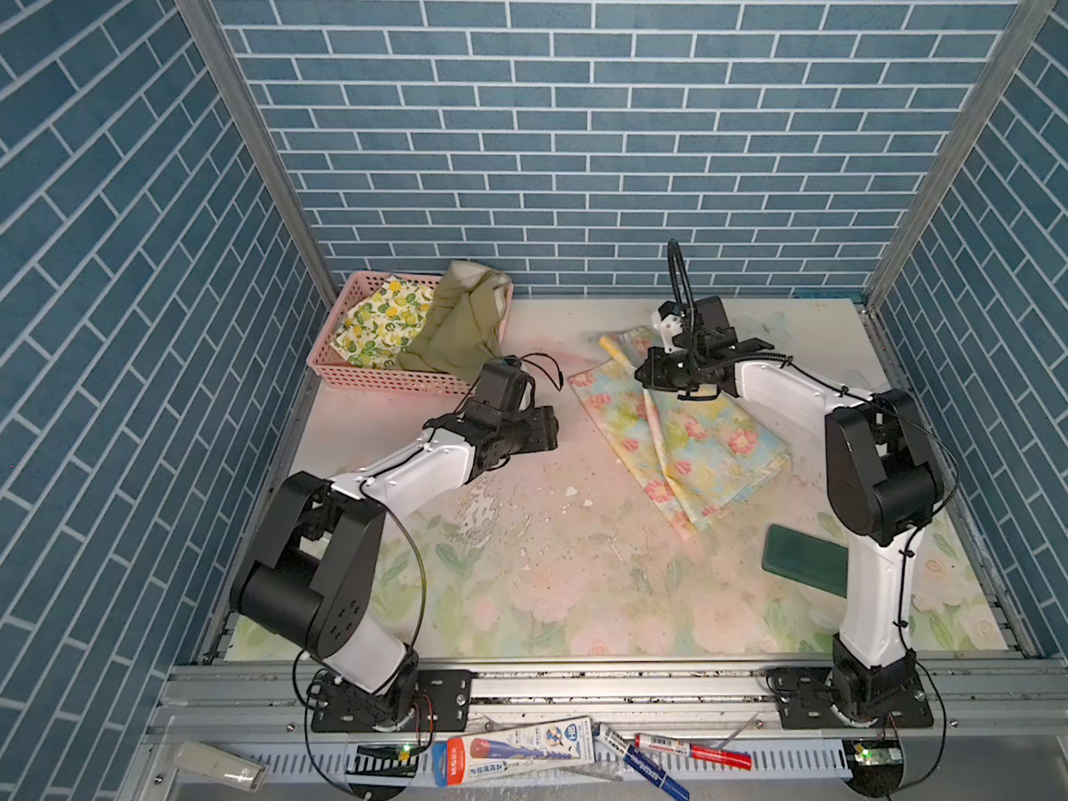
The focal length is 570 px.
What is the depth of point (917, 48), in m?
0.881
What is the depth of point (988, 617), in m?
0.832
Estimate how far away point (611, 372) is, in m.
1.105
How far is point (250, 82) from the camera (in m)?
0.916
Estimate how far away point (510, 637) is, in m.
0.810
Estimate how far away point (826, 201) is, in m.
1.099
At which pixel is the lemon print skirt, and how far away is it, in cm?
(368, 323), 114.7 cm
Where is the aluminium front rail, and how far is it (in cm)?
(1024, 736), 77.6 cm
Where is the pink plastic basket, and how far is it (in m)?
(418, 332), 1.147 m
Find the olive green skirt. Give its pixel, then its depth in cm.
(461, 332), 107.5 cm
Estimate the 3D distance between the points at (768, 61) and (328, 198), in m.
0.820
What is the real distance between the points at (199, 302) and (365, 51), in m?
0.457
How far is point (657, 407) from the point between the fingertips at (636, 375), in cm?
7.0
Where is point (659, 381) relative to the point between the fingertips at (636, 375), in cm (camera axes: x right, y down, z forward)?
2.7, 0.5, -10.2
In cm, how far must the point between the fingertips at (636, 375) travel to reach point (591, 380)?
12.8
